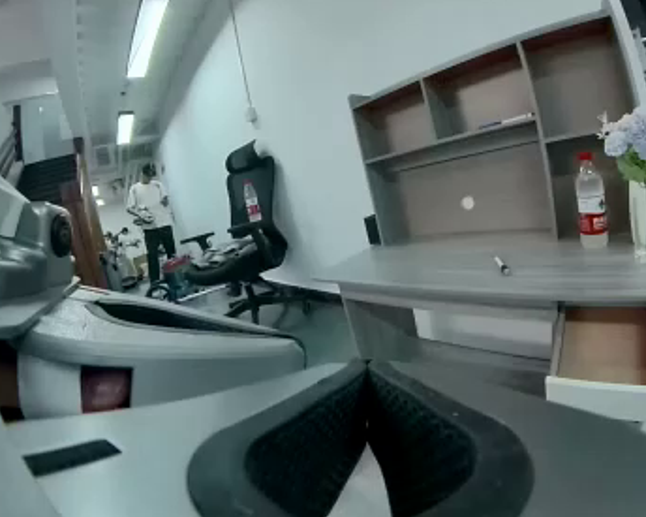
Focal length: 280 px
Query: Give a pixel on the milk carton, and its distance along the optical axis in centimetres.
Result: I can't find the milk carton in this picture.
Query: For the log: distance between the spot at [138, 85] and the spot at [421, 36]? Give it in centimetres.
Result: 368 centimetres
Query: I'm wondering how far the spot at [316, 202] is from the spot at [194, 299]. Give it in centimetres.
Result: 180 centimetres
